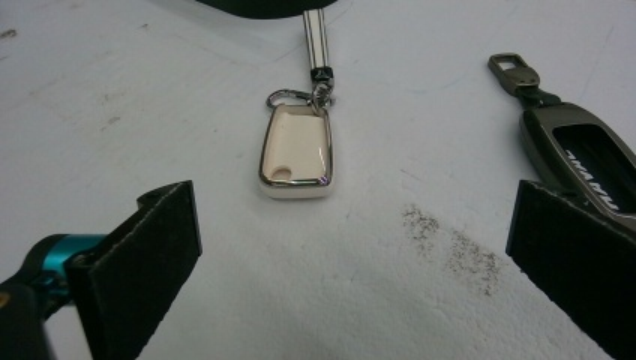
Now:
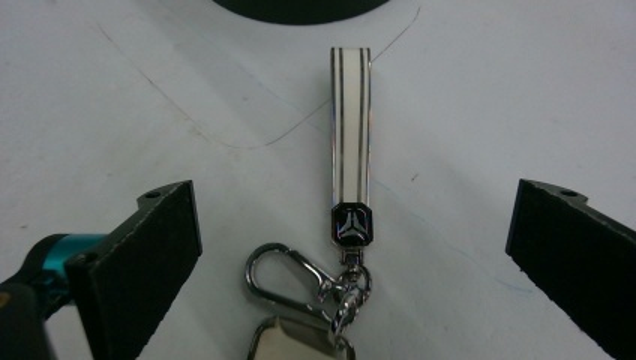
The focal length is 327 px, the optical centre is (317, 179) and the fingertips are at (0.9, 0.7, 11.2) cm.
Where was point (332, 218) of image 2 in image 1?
[310, 72]
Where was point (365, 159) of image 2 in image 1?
[325, 47]
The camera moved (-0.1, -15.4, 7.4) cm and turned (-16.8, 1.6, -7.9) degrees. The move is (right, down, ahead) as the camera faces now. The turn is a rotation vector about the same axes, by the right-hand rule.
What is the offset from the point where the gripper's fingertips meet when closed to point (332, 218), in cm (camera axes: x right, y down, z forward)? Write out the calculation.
Same point in image 1: (310, 72)
Lens distortion: small
Without the rotation = (310, 72) rotated by (16.8, -1.6, 7.9) degrees = (323, -50)
Shift in y = -50 - 218 = -268 px
Pixels from centre = -50 - 179 = -229 px
Depth = (focal length × move down - pixels from centre × move ahead) / shift = (327 × (-15.4) - (-229) × 7.4) / (-268) = (-5035.8 - (-1694.6)) / (-268) = -3341.2 / (-268) = 12.5 cm
Right of the camera = (x - centre x) × depth / focal length = (332 - 317) × 12.5 / 327 = 0.6 cm
Down from the camera = (y - centre y) × depth / focal length = (218 - 179) × 12.5 / 327 = 1.5 cm
Offset = (right, down, depth) - fingertips = (0.6, 1.5, 12.5) - (0.9, 0.7, 11.2) = (-0.3, 0.8, 1.3) cm
Between the fingers? maybe
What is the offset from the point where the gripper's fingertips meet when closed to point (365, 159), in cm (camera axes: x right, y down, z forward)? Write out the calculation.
Same point in image 1: (325, 47)
Lens distortion: small
Without the rotation = (325, 47) rotated by (16.8, -1.6, 7.9) degrees = (345, -81)
Shift in y = -81 - 159 = -240 px
Pixels from centre = -81 - 179 = -260 px
Depth = (focal length × move down - pixels from centre × move ahead) / shift = (327 × (-15.4) - (-260) × 7.4) / (-240) = (-5035.8 - (-1924)) / (-240) = -3111.8 / (-240) = 13.0 cm
Right of the camera = (x - centre x) × depth / focal length = (365 - 317) × 13.0 / 327 = 1.9 cm
Down from the camera = (y - centre y) × depth / focal length = (159 - 179) × 13.0 / 327 = -0.8 cm
Offset = (right, down, depth) - fingertips = (1.9, -0.8, 13.0) - (0.9, 0.7, 11.2) = (1.0, -1.5, 1.8) cm
Between the fingers? no
